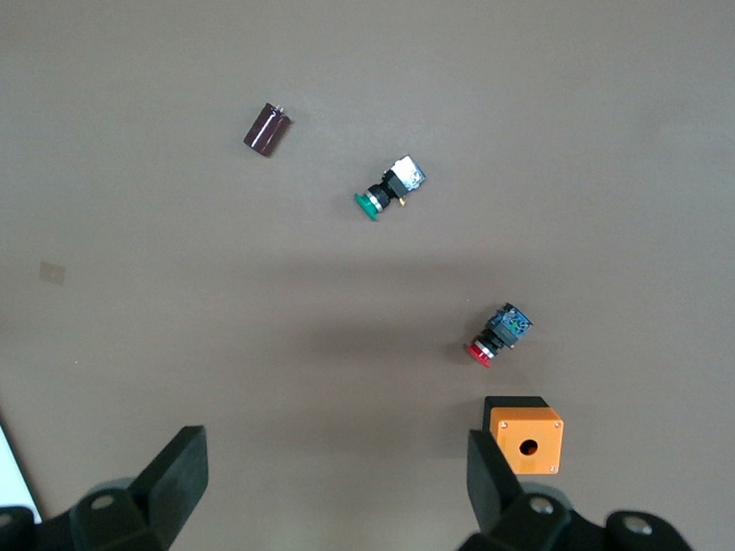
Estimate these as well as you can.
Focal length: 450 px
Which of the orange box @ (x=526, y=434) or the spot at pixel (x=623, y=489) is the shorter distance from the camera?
The orange box @ (x=526, y=434) is closer.
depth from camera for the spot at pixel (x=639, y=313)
The depth is 554 millimetres.
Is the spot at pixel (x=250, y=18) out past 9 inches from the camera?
Yep
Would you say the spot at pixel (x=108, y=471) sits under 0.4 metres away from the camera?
Nope
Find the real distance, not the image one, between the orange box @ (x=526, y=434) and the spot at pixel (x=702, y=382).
Around 259 millimetres, point to point.
